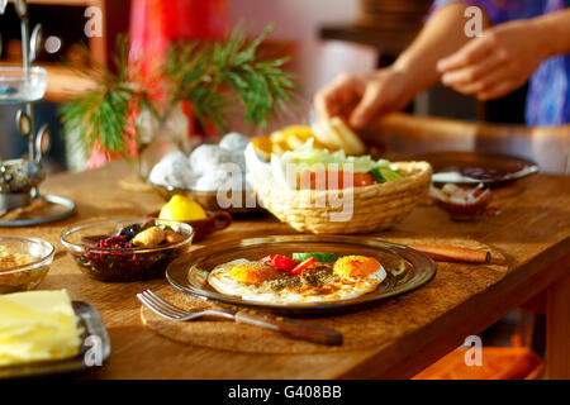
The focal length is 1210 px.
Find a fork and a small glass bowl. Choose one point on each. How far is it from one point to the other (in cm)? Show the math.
Fork: pixel (243, 318), depth ≈ 110.0 cm
Small glass bowl: pixel (124, 256), depth ≈ 121.9 cm
Difference across the image ≈ 13.5 cm
Depth difference = 121.9 - 110.0 = 11.9 cm
Total distance = sqrt(difference across the image^2 + depth difference^2) = sqrt(13.5^2 + 11.9^2) = 18.0 cm
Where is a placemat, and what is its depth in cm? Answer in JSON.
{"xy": [346, 324], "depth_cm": 111.7}
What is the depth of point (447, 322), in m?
1.156
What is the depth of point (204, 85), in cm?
173.0
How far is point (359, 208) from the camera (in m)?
1.368
